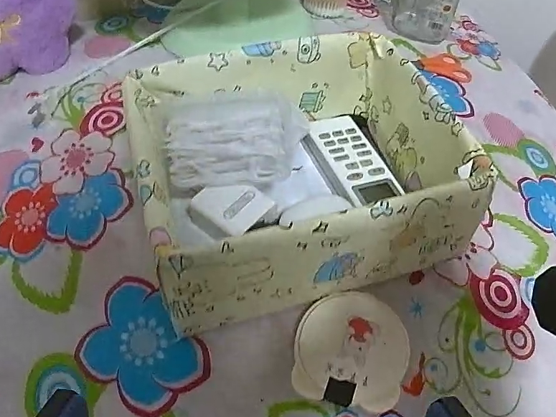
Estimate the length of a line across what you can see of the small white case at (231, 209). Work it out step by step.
True span ≈ 5.4 cm
Edges: (192, 219), (272, 199)
Span in the image = √((272 - 192)² + (219 - 199)²) = 82 px
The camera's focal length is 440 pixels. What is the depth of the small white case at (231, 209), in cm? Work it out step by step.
Distance = focal length · true span / span in the image = 440 · 5.4 / 82 = 29.0 cm
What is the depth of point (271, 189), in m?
0.316
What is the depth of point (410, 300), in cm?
29.3
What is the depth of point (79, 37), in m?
0.448
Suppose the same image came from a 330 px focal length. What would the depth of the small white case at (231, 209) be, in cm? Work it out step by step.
Distance = focal length · true span / span in the image = 330 · 5.4 / 82 = 21.7 cm
